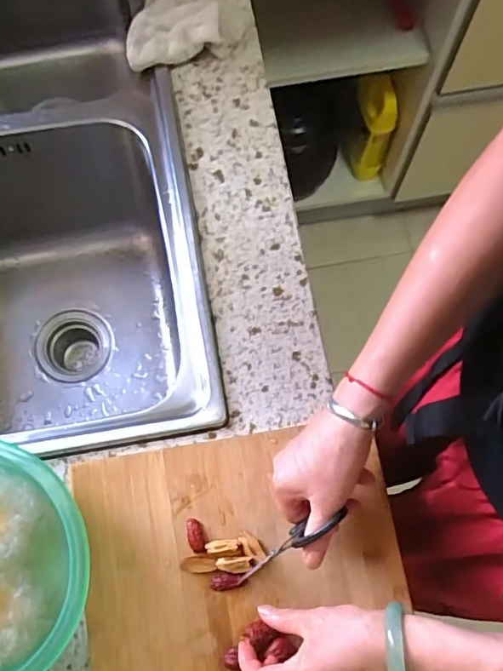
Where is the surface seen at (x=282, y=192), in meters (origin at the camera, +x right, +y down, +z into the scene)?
(0.033, -0.140, 0.646)

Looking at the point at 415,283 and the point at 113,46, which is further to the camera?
the point at 113,46

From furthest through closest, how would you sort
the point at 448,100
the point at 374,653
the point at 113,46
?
the point at 448,100
the point at 113,46
the point at 374,653

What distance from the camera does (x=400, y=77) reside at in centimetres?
119.9

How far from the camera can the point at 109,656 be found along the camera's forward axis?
0.41 m

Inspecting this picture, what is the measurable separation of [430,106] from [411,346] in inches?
38.62

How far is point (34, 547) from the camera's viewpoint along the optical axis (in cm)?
44.5

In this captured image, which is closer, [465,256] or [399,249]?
[465,256]

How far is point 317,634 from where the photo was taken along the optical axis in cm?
36.4

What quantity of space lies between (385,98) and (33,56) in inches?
26.75

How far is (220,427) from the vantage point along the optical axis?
20.83 inches

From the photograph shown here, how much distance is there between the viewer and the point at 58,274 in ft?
2.74

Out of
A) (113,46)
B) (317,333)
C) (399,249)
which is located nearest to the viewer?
(317,333)

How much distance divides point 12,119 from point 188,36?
0.718 ft

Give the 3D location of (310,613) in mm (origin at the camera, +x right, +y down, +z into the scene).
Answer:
(47, 225, 386)

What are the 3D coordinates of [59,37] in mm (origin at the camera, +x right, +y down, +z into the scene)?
(-291, -415, 925)

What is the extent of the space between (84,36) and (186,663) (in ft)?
2.96

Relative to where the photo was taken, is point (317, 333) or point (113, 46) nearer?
point (317, 333)

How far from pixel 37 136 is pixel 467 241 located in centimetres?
53.0

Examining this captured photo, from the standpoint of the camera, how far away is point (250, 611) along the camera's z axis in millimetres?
433

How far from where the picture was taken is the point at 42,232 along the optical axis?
810 millimetres

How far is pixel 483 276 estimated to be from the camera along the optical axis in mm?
374

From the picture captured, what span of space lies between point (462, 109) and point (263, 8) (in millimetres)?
439
